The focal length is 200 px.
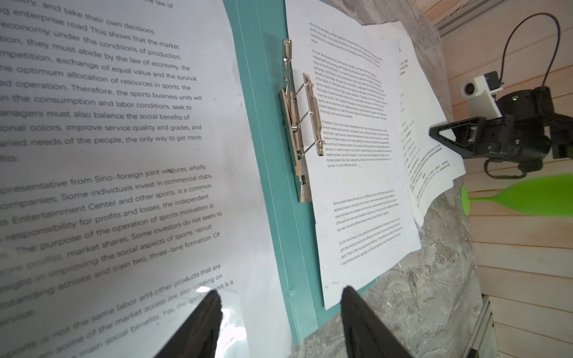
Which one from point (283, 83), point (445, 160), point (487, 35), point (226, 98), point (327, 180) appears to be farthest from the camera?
point (487, 35)

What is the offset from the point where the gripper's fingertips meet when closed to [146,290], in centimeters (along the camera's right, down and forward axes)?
(-7.4, 0.4, 1.8)

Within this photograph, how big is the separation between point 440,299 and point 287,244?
0.374 meters

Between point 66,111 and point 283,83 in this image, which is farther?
point 283,83

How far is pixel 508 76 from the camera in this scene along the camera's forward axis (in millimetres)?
508

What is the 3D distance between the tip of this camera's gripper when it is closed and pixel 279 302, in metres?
0.075

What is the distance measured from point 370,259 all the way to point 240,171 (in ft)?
0.612

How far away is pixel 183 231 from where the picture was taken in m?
0.126

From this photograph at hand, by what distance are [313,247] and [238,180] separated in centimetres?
9.2

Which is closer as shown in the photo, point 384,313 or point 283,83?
point 283,83

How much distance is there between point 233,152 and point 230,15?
4.14 inches

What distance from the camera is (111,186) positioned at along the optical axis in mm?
108

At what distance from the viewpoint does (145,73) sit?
122 mm

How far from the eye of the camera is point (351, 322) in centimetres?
7.9

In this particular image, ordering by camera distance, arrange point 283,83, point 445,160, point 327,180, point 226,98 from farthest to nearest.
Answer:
1. point 445,160
2. point 327,180
3. point 283,83
4. point 226,98

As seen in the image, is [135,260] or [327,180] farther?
[327,180]

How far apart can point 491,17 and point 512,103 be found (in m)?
0.311

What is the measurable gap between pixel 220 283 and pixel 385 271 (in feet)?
0.727

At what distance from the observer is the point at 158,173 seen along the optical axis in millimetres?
121

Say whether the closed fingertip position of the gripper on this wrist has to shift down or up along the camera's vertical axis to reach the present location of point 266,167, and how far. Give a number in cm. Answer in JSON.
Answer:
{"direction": "up", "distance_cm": 6.4}

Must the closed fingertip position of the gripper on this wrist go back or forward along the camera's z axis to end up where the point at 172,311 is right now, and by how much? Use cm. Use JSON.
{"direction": "forward", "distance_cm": 2.4}

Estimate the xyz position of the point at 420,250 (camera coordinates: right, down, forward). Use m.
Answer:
(0.234, 0.103, 0.334)

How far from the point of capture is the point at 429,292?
13.26 inches

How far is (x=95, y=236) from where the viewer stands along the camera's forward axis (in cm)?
10.2

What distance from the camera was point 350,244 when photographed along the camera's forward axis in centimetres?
21.8

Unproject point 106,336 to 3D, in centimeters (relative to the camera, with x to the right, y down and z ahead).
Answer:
(-8.8, 7.1, 10.0)

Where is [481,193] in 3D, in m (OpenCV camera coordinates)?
(0.571, 0.023, 0.567)
